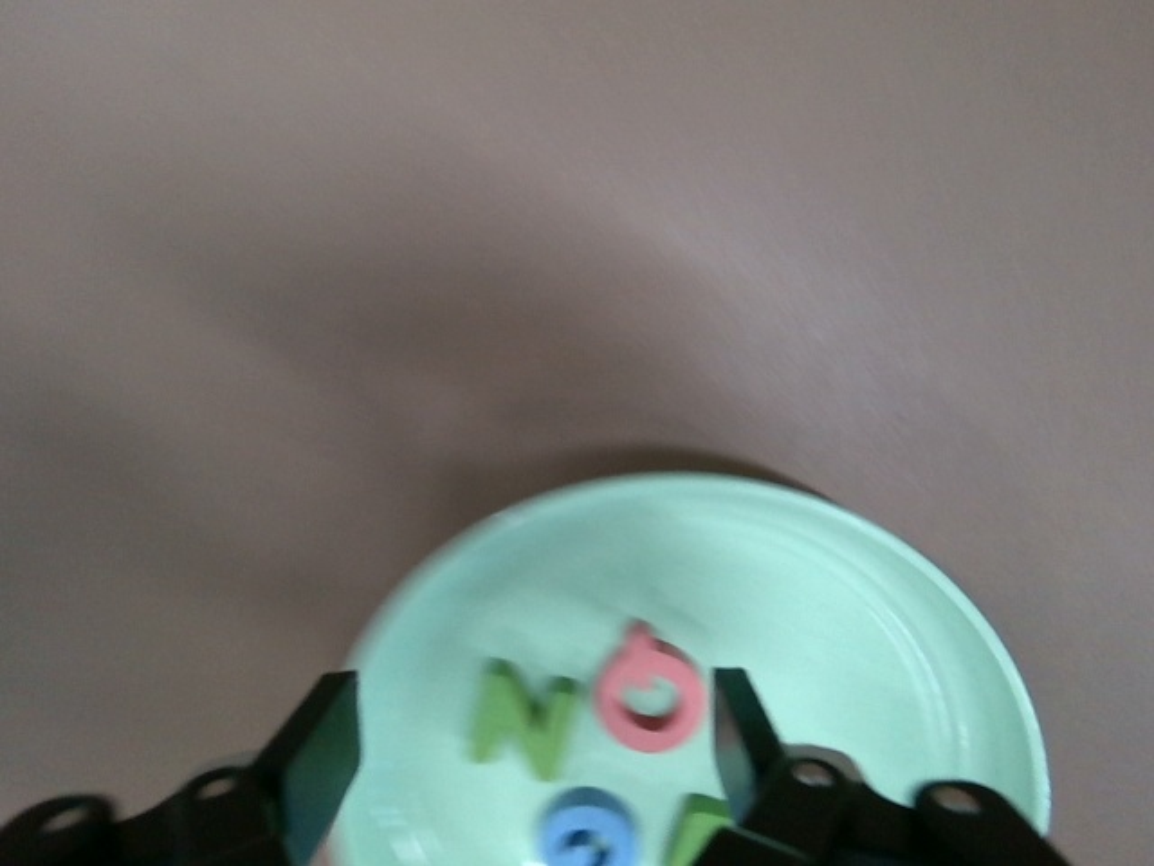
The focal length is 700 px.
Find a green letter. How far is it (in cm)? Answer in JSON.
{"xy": [507, 711], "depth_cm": 20.8}
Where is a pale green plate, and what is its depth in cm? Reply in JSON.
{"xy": [871, 659], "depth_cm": 20.0}
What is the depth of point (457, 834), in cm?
21.7
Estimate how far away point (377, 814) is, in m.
0.207
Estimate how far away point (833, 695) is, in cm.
20.4
